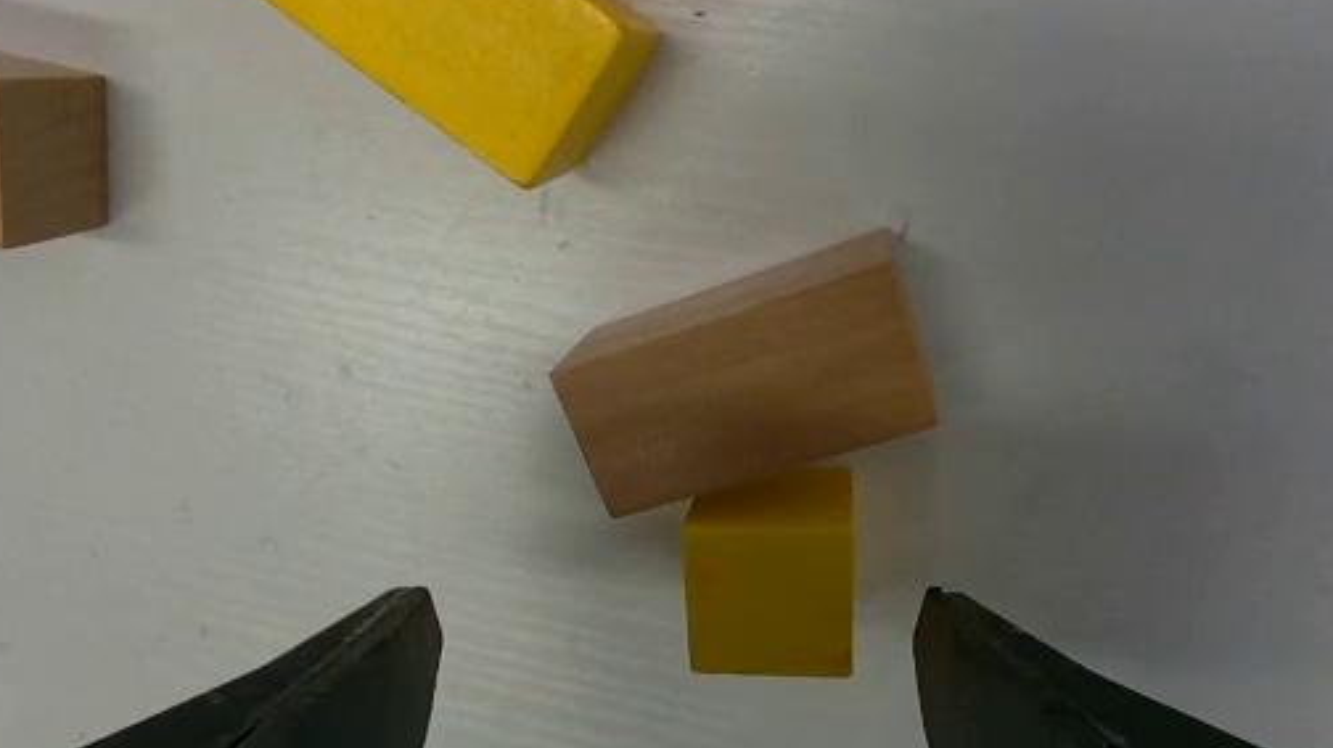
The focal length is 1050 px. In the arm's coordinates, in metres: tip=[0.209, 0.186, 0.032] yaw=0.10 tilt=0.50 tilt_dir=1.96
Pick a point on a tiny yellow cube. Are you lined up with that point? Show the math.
Tiny yellow cube: pixel (770, 540)
Spot straight below the gripper: (678, 591)
Error right in the image: about 0.014 m
Error up in the image: about 0.010 m
Image right, in the arm's axes = (cos(yaw), sin(yaw)) = (cos(0.10), sin(0.10)) = (0.995, 0.100)
Image up, in the arm's axes = (-sin(yaw), cos(yaw)) = (-0.100, 0.995)
Move = error right * image right + error up * image up = 0.014 * (0.995, 0.100) + 0.010 * (-0.100, 0.995) = (0.013, 0.011) m
New position = tip + move = (0.209, 0.186) + (0.013, 0.011) = (0.222, 0.197) m
Length of the move = sqrt(0.013^2 + 0.011^2) = 0.017 m
Lined up (within 0.02 m)? 0.017 < 0.02, so yes
